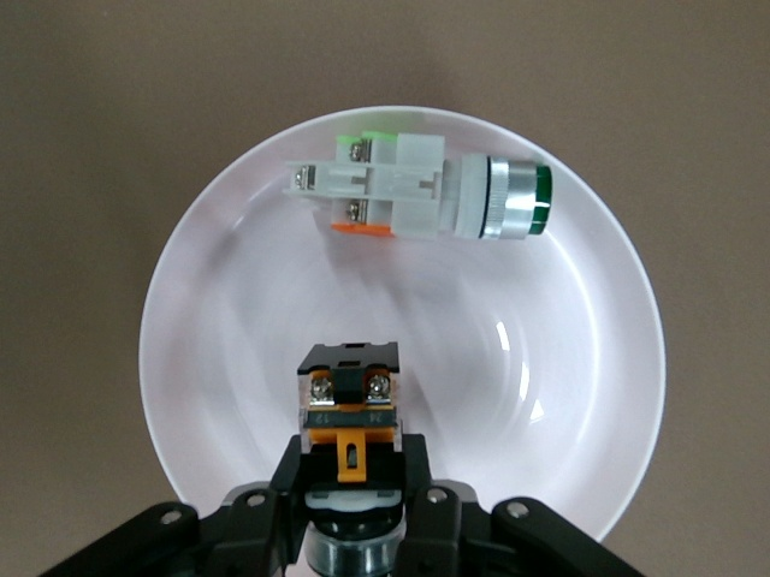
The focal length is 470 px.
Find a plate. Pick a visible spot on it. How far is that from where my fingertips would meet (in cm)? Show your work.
Where the fingertips would meet: at (357, 459), depth ≈ 16.4 cm
Plate: at (531, 339), depth ≈ 17.1 cm
Ahead = object depth − fingertip depth = 17.1 − 16.4 = 0.7 cm
Right of the fingertips ≈ 6.4 cm
Down from the fingertips ≈ -4.2 cm
Total distance = √(ahead² + right² + down²) = √(0.7² + 6.4² + (-4.2)²) = 7.7 cm
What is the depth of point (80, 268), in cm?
18.9
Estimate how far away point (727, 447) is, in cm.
17.0
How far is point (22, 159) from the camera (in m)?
0.19
